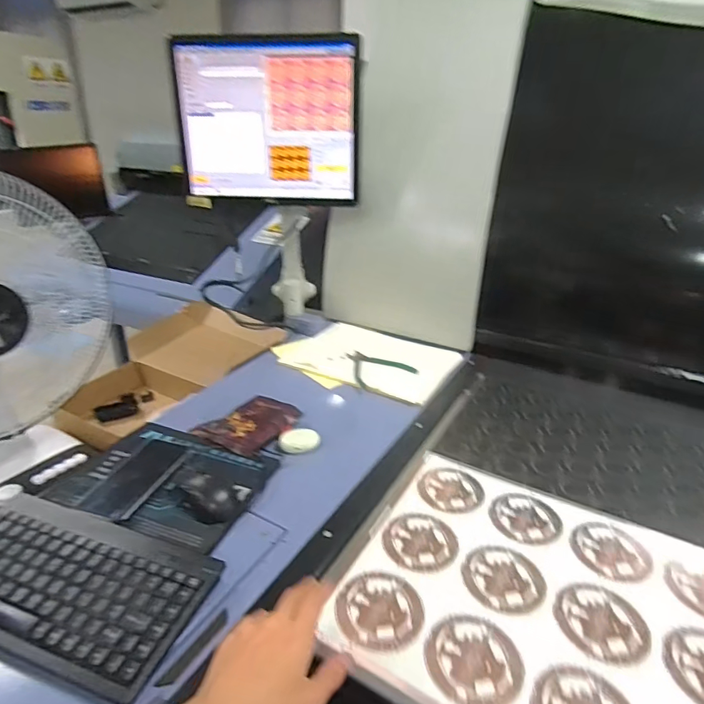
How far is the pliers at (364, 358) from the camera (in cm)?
97.9
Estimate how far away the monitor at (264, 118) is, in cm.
97.6
